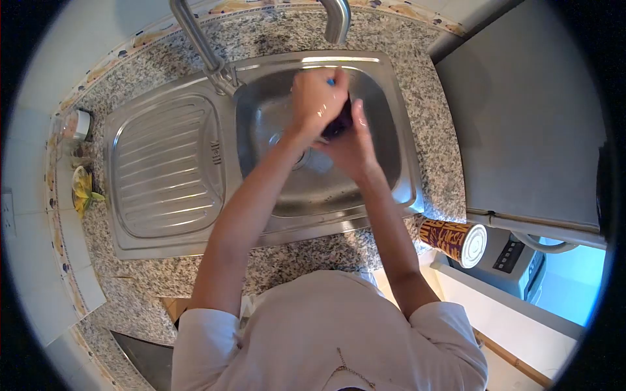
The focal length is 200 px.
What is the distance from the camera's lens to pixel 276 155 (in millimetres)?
261

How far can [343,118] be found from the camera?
11.69 inches

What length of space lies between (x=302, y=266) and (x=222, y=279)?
0.228 m

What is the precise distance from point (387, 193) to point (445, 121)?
0.364 metres

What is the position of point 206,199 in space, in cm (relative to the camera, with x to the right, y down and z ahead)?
(-22.8, 1.6, 41.1)

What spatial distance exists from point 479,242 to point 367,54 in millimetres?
518

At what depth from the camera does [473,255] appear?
276 millimetres

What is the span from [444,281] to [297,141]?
64.03 inches

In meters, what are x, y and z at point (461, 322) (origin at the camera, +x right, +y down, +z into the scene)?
(0.222, 0.187, 0.175)

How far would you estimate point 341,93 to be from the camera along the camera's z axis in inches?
9.75

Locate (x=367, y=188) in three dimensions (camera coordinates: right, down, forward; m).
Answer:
(0.097, -0.007, 0.315)

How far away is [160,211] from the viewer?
38.8 centimetres

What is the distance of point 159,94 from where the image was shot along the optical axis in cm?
36.6

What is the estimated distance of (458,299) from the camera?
1.035 metres

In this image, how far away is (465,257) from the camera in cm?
27.2

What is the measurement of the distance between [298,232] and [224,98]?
345mm

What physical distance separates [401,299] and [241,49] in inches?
25.19

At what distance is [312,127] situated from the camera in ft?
0.863
